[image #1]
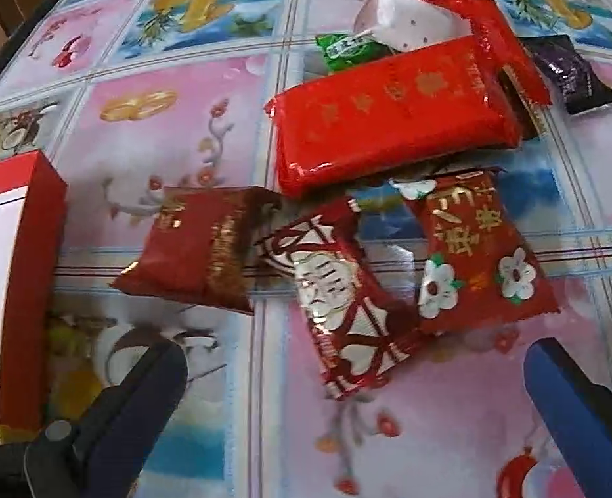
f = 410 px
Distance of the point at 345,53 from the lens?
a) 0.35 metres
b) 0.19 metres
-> b) 0.19 metres
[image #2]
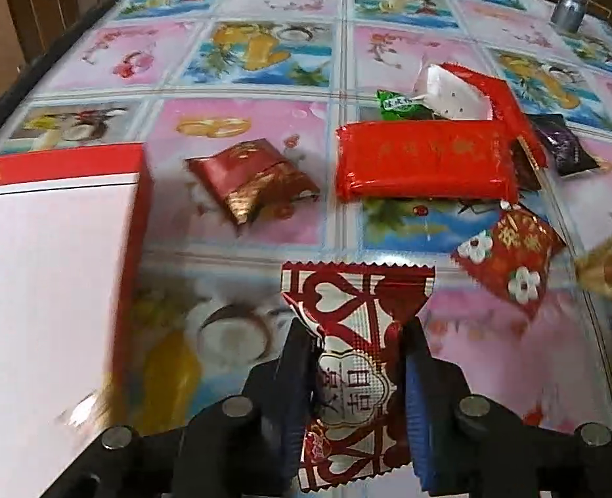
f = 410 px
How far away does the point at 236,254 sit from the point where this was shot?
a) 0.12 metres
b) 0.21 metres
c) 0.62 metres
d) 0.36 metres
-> b) 0.21 metres
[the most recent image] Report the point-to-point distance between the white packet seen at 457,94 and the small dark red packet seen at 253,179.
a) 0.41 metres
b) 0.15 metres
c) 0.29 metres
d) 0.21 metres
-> b) 0.15 metres
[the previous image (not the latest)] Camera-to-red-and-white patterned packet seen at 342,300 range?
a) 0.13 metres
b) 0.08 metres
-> a) 0.13 metres
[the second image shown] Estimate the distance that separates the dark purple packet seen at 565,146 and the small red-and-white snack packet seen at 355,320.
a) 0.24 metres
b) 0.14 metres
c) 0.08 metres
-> a) 0.24 metres
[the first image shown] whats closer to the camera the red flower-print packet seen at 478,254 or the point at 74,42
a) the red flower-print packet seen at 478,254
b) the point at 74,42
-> a) the red flower-print packet seen at 478,254
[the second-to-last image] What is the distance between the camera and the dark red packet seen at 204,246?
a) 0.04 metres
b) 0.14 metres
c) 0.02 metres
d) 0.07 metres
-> b) 0.14 metres
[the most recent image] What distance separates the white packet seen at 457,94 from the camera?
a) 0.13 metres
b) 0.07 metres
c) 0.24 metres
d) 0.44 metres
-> c) 0.24 metres
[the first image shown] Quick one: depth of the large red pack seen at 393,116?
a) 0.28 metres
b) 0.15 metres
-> b) 0.15 metres
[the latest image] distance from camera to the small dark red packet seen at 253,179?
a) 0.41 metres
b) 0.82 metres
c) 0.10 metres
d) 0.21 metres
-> d) 0.21 metres
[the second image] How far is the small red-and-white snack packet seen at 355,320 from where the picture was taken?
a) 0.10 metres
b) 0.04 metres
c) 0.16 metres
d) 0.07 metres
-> a) 0.10 metres
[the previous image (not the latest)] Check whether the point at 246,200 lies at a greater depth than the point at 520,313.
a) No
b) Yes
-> b) Yes
